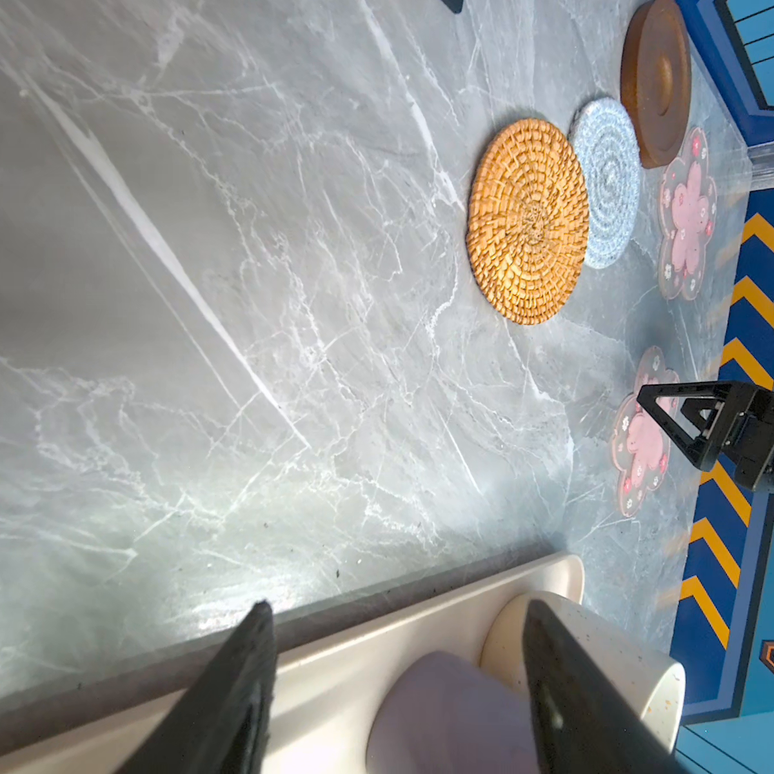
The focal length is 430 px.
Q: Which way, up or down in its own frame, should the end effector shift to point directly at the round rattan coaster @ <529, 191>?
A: up
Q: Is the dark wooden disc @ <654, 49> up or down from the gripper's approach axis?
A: up
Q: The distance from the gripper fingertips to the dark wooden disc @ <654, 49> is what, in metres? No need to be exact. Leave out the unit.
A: 0.41
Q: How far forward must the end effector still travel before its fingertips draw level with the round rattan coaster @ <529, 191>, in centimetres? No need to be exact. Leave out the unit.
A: 20
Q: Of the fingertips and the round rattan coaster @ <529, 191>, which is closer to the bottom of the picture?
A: the fingertips
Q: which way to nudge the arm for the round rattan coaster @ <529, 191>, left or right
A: right
